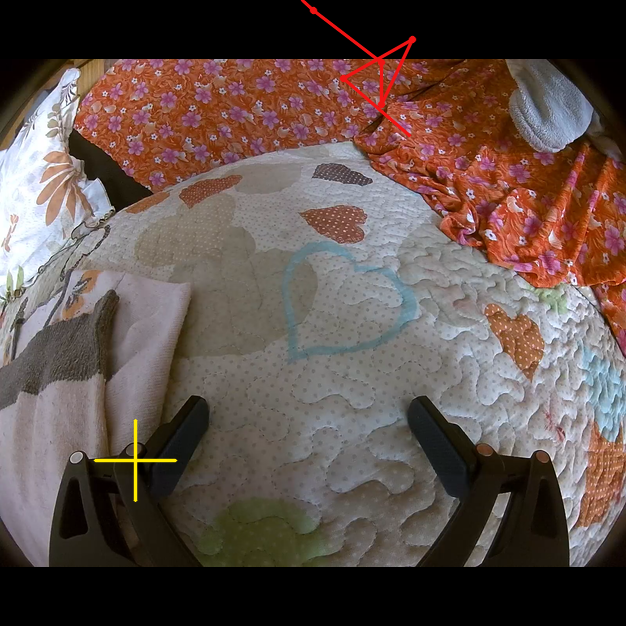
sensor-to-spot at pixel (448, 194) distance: 0.205 m
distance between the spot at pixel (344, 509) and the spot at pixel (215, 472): 0.059 m
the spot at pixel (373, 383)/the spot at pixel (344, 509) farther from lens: the spot at pixel (373, 383)
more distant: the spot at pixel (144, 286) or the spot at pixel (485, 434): the spot at pixel (144, 286)
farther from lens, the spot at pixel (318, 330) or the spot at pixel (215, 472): the spot at pixel (318, 330)
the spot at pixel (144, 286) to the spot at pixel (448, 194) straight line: 0.309 m
